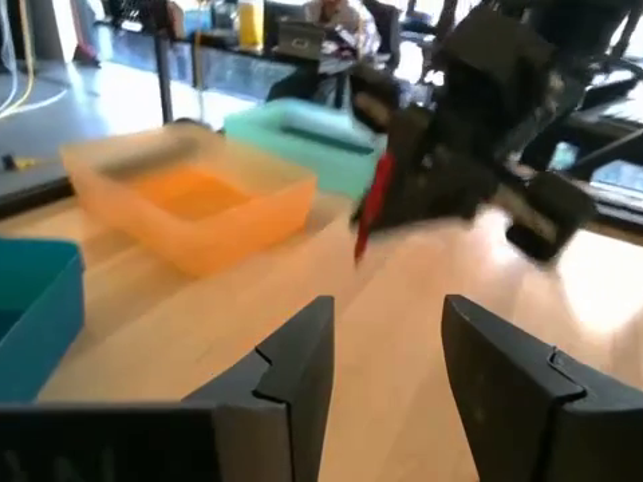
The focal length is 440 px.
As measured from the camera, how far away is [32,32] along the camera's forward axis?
4.46 meters

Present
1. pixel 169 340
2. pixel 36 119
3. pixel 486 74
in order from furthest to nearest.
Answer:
1. pixel 36 119
2. pixel 169 340
3. pixel 486 74

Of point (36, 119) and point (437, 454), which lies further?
point (36, 119)

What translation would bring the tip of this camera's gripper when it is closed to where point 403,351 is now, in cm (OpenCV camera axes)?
(5.5, 7.5, 26.1)

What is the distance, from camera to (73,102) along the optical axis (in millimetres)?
3853

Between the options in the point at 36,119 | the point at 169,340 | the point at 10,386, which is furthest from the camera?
the point at 36,119

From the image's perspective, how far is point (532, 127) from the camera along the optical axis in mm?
260

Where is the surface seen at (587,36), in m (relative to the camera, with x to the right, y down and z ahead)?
(0.149, -0.115, 0.234)

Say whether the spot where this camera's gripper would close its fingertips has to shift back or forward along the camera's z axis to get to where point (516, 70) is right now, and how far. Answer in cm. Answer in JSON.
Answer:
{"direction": "forward", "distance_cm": 10.7}

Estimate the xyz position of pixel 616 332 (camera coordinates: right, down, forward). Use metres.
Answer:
(0.294, 0.091, 0.412)

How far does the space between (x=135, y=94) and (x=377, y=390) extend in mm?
4531

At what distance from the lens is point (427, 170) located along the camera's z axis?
0.28 m

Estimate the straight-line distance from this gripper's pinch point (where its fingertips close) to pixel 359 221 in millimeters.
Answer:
168

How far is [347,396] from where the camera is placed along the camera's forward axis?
0.32 meters

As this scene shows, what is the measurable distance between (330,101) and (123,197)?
2096 mm

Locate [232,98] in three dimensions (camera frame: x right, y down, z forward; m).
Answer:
(-0.732, -1.181, 3.647)

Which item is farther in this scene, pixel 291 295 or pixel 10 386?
pixel 291 295

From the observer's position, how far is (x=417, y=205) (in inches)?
10.35

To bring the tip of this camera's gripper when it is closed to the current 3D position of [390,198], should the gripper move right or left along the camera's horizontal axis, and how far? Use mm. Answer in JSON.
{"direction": "right", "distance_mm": 26}

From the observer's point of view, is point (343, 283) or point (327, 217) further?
point (327, 217)

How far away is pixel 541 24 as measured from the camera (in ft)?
0.82

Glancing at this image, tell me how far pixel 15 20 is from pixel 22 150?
218.8 cm

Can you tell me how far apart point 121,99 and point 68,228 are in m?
4.07

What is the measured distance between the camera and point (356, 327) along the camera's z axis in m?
0.39

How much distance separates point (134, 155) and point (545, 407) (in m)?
0.63

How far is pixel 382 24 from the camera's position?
8.802 feet

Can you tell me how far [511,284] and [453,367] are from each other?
42.1 cm
